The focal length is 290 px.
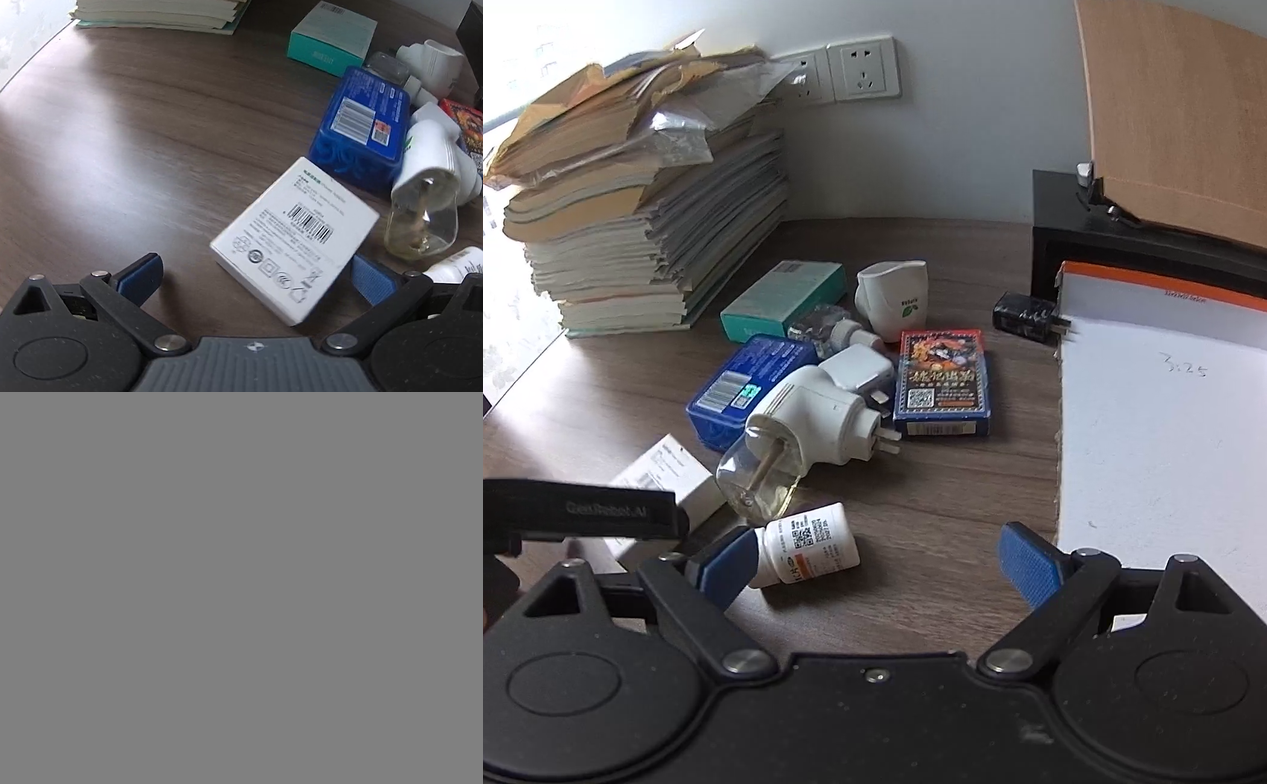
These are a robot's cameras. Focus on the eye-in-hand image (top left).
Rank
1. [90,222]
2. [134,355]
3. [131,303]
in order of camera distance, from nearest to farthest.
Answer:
[134,355] < [131,303] < [90,222]

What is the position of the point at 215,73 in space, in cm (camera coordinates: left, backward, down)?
(2.3, -23.4, -10.5)

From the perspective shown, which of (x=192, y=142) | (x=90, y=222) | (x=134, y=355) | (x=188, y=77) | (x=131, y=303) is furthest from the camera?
(x=188, y=77)

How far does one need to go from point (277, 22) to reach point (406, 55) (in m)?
0.146

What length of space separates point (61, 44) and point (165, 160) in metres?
0.232

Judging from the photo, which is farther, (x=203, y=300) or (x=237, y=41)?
(x=237, y=41)

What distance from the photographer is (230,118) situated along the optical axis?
0.209 meters

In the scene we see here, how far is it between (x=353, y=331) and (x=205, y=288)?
4.00 inches

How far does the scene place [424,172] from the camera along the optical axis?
141 mm

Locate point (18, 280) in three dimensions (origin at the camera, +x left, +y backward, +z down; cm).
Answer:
(14.8, -14.4, 5.6)

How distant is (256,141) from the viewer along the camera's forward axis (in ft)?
0.656

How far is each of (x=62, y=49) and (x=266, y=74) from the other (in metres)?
0.238

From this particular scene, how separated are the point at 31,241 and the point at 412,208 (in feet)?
0.790

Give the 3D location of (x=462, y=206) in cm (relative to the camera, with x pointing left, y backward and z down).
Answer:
(-17.3, -18.2, 1.0)

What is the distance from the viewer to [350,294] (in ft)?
0.495

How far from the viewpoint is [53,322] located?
6.1cm

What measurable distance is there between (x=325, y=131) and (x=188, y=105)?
10.8cm

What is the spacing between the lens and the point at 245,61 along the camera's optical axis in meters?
0.243

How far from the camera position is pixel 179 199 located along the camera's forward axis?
177mm

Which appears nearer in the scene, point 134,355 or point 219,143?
point 134,355

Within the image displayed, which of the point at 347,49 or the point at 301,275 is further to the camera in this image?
the point at 347,49

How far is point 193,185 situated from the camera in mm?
182

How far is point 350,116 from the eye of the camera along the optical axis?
174mm
